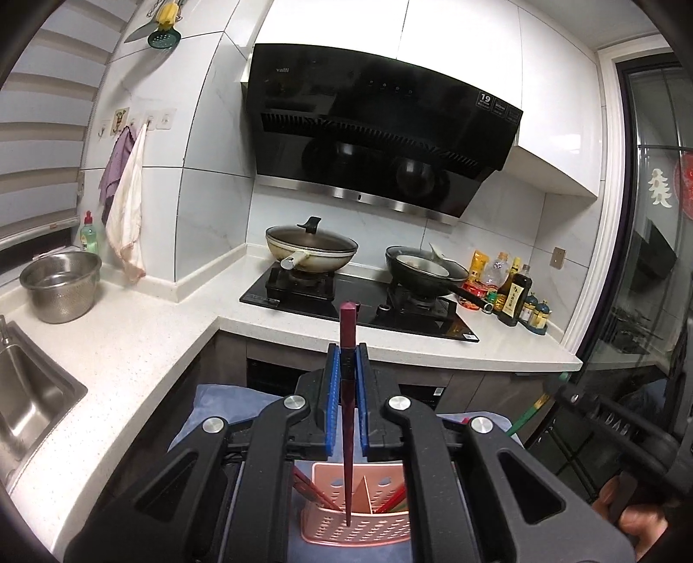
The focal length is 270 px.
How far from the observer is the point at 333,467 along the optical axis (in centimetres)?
23.1

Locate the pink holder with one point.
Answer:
(353, 526)

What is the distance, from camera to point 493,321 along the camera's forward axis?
99.3 cm

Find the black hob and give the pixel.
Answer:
[364, 302]

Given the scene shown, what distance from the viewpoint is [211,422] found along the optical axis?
0.065m

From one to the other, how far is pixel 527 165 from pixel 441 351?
2.671 feet

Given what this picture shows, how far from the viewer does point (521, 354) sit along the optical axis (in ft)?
2.422

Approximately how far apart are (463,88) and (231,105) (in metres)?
0.710

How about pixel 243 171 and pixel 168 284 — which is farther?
pixel 243 171

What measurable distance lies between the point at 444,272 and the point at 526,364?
0.450 metres

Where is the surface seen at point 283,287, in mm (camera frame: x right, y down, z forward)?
(-205, 20, 848)

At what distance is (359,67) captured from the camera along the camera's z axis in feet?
1.941

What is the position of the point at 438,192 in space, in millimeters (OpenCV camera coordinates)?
(362, -354, 976)

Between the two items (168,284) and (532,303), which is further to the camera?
(532,303)

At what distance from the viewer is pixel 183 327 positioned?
0.526 m

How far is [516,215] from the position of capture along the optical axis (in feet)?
3.712

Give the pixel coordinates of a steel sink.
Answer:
(26, 403)

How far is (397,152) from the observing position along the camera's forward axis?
87.8cm

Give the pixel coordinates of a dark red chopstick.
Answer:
[348, 390]

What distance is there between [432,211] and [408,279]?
37.2 cm

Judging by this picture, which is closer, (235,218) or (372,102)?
(372,102)
